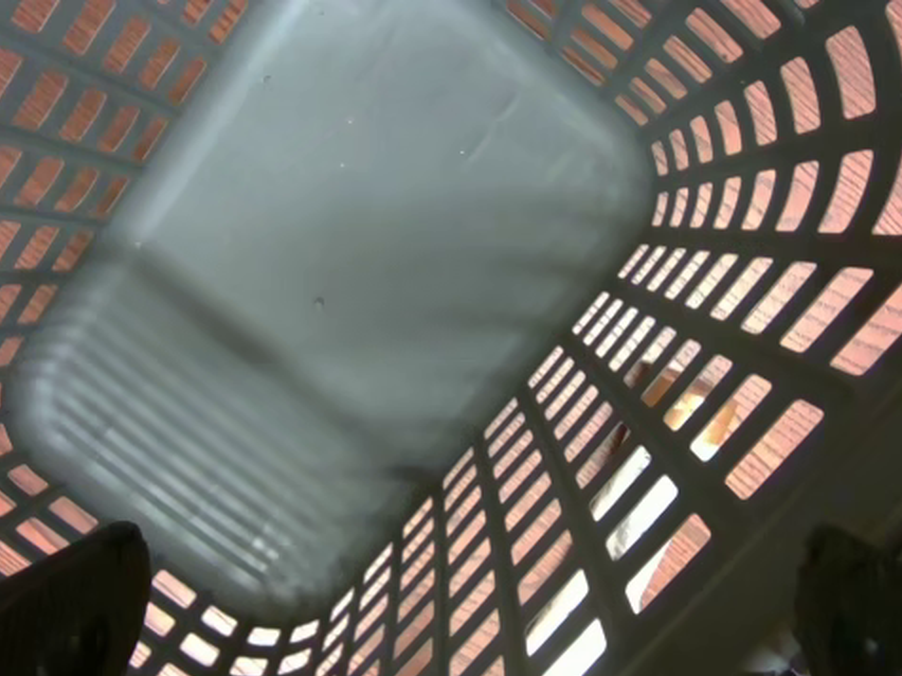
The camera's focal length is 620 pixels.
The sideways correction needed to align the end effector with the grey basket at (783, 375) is 0.083 m to the right.
